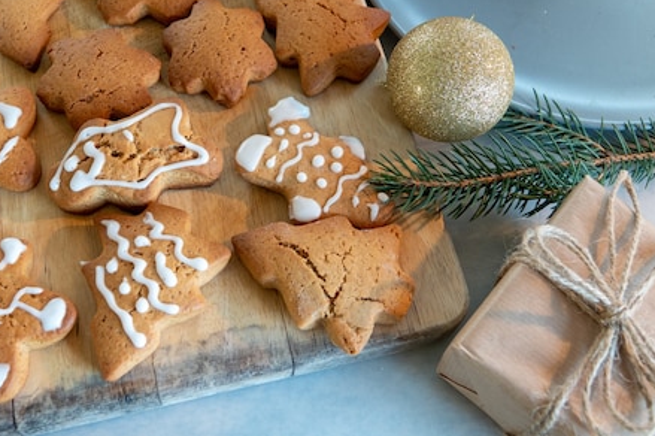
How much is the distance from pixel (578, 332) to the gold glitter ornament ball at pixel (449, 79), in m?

0.129 m

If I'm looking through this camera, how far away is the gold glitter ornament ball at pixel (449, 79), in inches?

23.5 in

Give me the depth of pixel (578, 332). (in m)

0.544 m

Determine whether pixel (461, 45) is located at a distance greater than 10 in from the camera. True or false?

True

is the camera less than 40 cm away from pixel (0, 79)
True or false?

False

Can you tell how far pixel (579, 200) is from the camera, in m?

0.570 m

